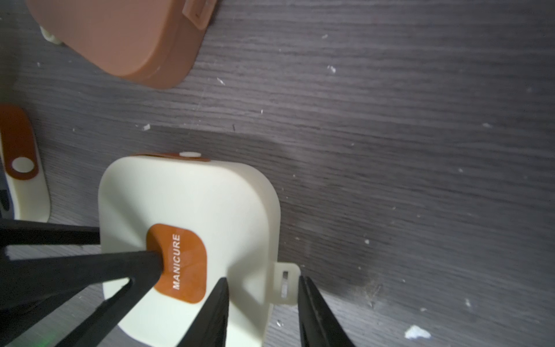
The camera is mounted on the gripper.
For horizontal centring in the image, the brown case at (120, 38) has to move to the right.
Increasing the gripper's distance from the closed cream case at (195, 195) requires a lateral move to the right.
In this shot, the vertical image direction of the closed cream case at (195, 195) with respect to the brown case at (120, 38) is down.
